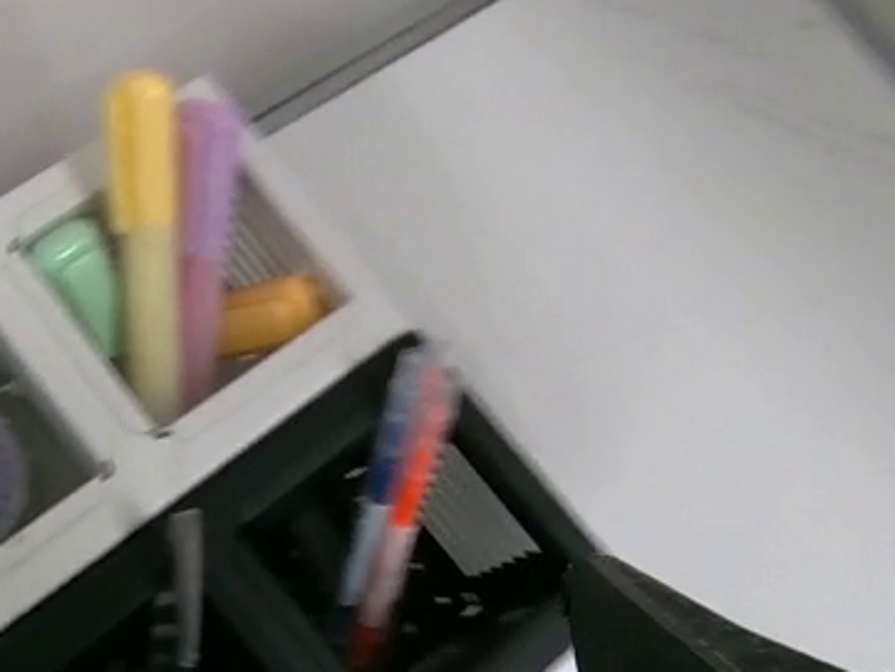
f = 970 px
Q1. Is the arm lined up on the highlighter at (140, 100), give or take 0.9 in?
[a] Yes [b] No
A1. [b]

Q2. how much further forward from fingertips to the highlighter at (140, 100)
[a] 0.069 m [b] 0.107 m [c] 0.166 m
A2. [c]

